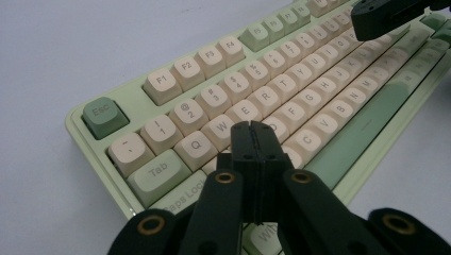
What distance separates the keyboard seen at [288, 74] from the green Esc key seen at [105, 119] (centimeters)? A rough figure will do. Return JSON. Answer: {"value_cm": 12}
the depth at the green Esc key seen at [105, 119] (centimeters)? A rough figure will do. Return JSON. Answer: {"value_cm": 12}
